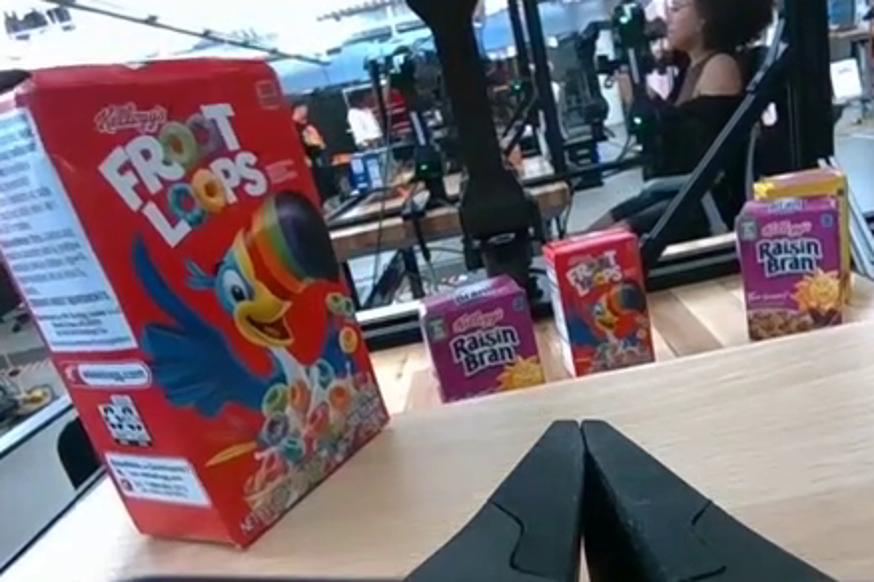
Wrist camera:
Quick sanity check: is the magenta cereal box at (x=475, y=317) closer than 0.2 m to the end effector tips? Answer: no
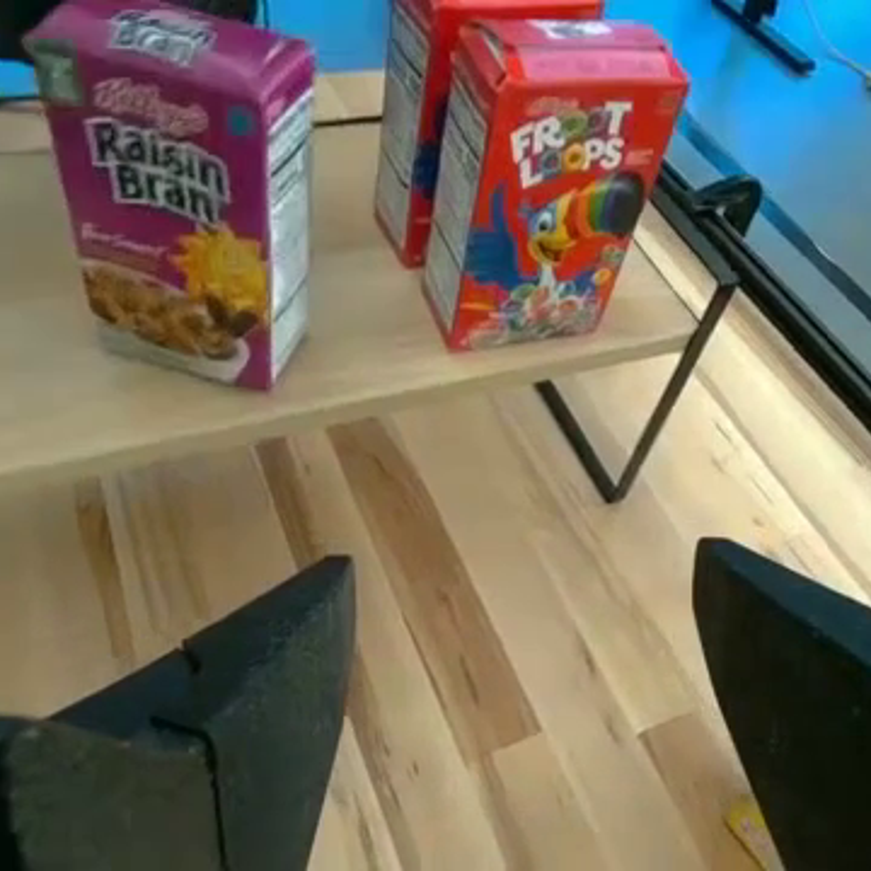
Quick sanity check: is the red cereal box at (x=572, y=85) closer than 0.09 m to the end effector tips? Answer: no
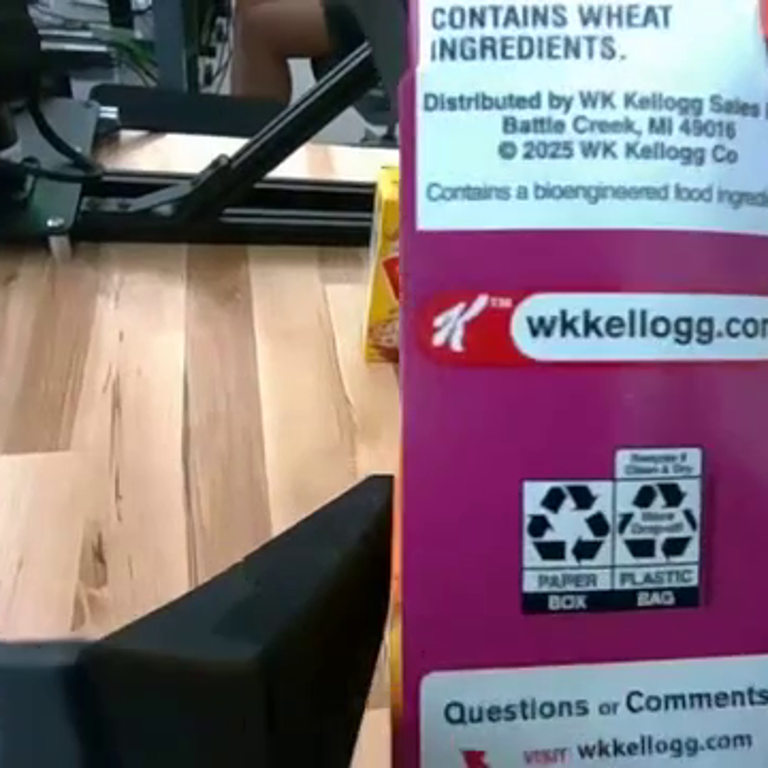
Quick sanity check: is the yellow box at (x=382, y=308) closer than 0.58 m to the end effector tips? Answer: yes
